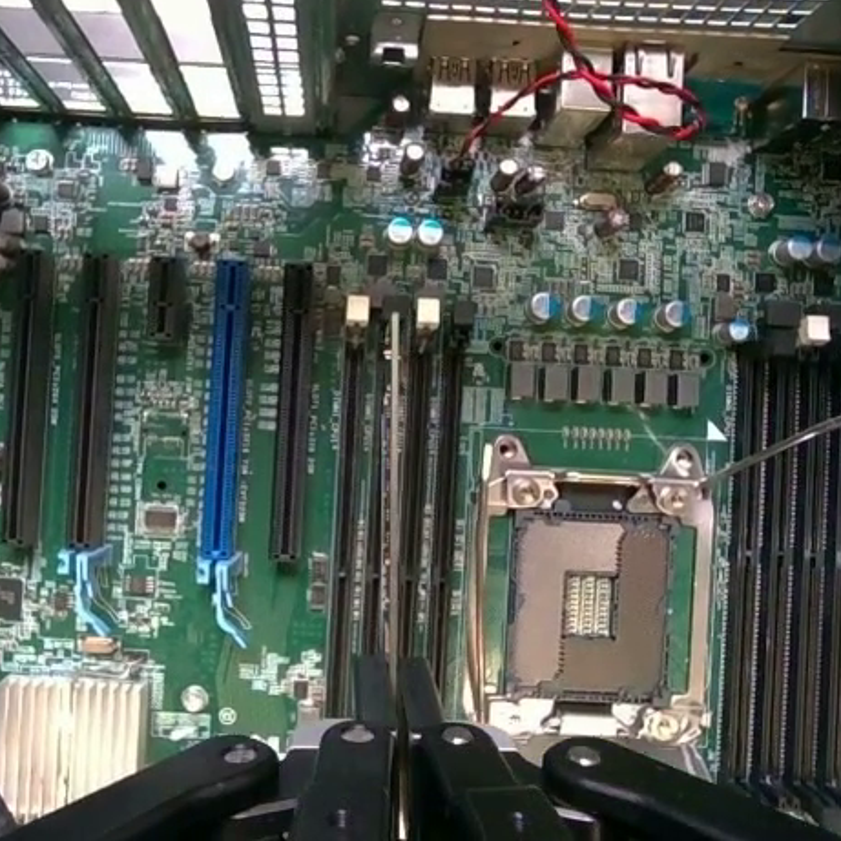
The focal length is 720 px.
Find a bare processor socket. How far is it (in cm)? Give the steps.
Position in the image: (593, 595)
Opposite edges: (509, 585), (710, 597)
Apparent span = sqrt((710 - 509)^2 + (597 - 585)^2) = 201 px
Actual span ≈ 6.4 cm
Distance from the camera = focal length * actual span / apparent span = 720 * 6.4 / 201 = 22.9 cm
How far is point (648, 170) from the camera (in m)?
0.23
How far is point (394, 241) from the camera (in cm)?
22.0
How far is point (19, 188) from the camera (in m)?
0.23
